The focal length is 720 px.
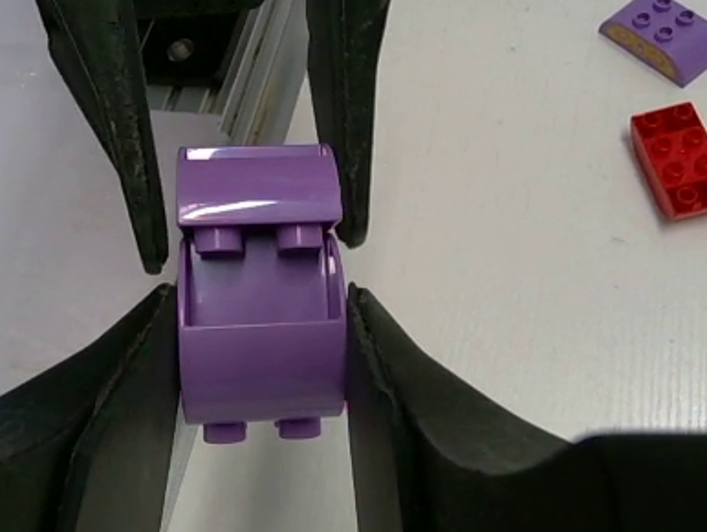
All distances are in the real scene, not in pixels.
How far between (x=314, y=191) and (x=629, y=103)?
33.2 cm

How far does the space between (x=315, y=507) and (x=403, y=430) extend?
0.989 ft

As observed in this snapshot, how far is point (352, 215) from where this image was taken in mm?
164

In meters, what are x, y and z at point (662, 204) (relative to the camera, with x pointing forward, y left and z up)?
(0.384, -0.160, 0.032)

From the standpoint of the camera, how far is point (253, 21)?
51.3cm

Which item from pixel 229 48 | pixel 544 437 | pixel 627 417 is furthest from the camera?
pixel 229 48

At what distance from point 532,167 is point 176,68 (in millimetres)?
256

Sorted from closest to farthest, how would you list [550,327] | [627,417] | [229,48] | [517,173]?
[627,417] → [550,327] → [517,173] → [229,48]

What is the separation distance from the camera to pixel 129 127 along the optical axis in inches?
5.70

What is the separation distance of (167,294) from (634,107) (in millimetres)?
358

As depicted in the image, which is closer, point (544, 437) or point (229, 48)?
point (544, 437)

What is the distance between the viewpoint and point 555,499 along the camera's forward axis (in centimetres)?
4.3

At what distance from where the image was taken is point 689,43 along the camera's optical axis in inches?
16.13

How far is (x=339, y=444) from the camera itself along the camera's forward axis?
37.4 centimetres

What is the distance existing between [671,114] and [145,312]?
350 mm

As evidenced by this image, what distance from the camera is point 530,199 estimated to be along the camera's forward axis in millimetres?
409

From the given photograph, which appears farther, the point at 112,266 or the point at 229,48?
the point at 229,48

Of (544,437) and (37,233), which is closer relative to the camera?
(544,437)

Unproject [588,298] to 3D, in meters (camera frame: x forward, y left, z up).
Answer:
(0.380, -0.120, -0.016)

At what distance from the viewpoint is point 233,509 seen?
0.371 meters

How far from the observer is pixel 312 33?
0.581ft

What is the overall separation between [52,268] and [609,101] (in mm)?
360

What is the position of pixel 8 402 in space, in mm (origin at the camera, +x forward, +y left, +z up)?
(86, 42, -17)
